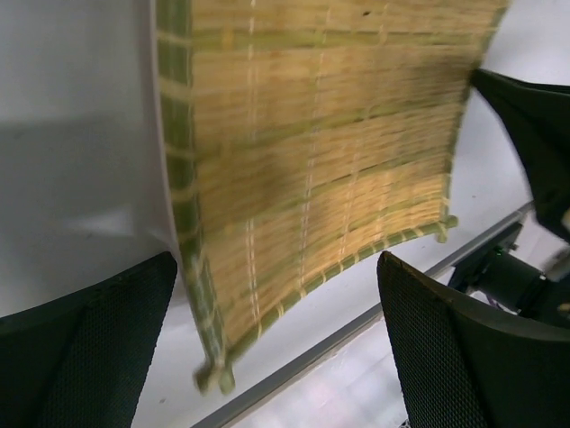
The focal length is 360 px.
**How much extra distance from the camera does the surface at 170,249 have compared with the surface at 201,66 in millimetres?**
The distance from the camera to the surface at 170,249 exceeds that to the surface at 201,66 by 29 millimetres.

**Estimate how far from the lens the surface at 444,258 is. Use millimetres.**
Judging by eye, the surface at 444,258 is 388 millimetres from the camera.

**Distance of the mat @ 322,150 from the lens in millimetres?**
The distance between the lens and the mat @ 322,150 is 170 millimetres.

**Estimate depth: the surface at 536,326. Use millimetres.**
The estimated depth of the surface at 536,326 from the camera is 73 millimetres.

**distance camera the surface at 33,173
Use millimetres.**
From the viewpoint of this photo, the surface at 33,173 is 99 millimetres away.

